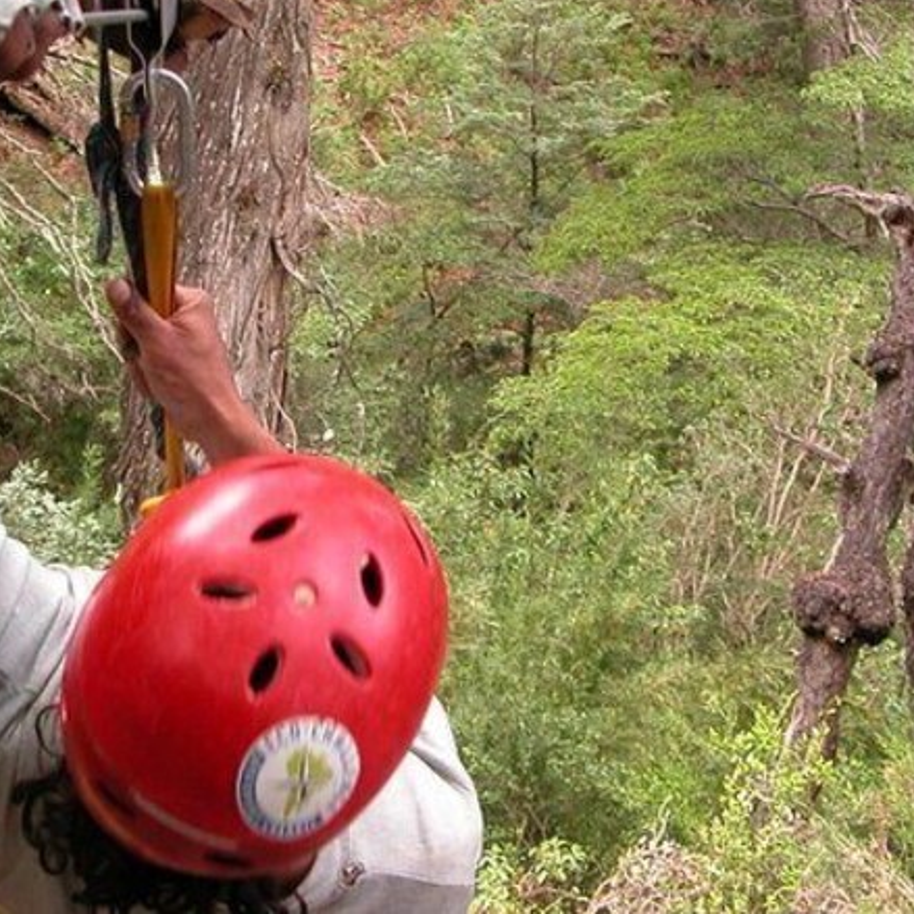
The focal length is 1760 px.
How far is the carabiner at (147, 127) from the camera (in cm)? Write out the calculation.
Endpoints: (153, 65), (156, 181)
Physical size ≈ 14.2 cm
Size in pixels = √((156 − 153)² + (181 − 65)²) = 116 px
Distance = focal length × physical size / size in pixels = 1760 × 14.2 / 116 = 215.4 cm
